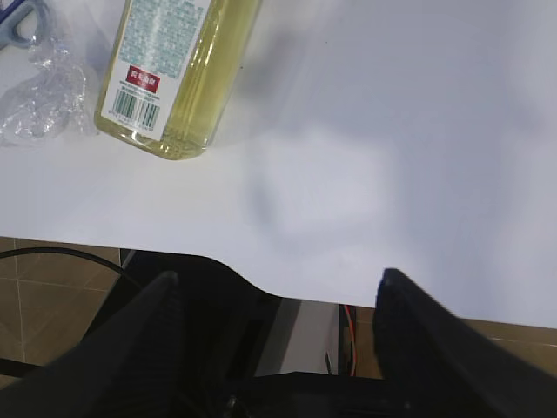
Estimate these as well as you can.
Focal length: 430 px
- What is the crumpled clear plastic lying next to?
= It is lying next to the bottle of yellowish liquid.
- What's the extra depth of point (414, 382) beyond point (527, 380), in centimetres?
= 2.4
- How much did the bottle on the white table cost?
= I can't tell from the photo.
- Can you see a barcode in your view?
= Yes, there is a barcode on the bottle's label.
